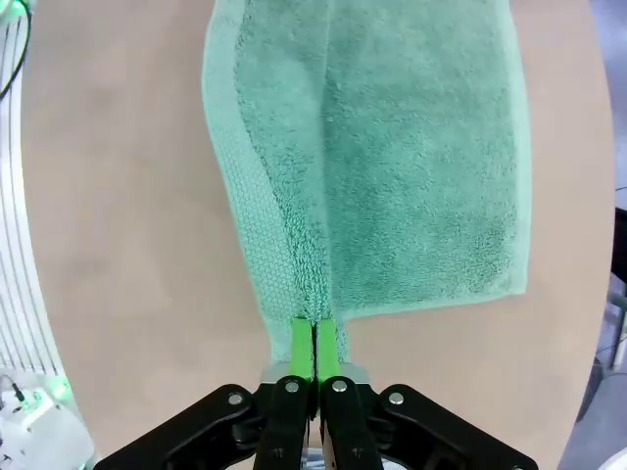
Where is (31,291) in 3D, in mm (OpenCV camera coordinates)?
(-437, 74, 419)

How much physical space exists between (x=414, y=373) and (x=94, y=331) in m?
0.302

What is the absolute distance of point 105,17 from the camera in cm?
23.3

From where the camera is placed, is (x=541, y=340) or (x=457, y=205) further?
(x=541, y=340)

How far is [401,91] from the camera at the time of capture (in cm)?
25.3

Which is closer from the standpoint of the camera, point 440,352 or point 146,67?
point 146,67

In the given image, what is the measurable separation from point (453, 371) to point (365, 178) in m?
0.193

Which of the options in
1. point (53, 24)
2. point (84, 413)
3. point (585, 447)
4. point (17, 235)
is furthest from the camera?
point (585, 447)

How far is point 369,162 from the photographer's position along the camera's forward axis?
263 mm

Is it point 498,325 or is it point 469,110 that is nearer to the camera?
point 469,110

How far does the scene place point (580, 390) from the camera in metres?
0.313

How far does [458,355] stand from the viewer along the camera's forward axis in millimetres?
295

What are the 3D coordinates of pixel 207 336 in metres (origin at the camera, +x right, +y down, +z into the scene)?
(-0.092, 0.080, 0.287)

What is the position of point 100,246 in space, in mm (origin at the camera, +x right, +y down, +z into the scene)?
(-187, 3, 271)

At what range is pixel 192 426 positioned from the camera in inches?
3.40

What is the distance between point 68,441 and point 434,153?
2.113 ft

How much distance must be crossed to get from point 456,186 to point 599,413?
83.95 inches

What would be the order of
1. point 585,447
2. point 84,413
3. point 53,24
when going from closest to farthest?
point 53,24, point 84,413, point 585,447

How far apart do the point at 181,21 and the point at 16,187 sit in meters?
0.383

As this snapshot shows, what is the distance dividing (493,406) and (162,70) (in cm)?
44.2

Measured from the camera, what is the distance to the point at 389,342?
0.290m

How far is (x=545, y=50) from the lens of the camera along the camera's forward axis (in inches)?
9.71

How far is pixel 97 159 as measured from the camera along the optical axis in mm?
257
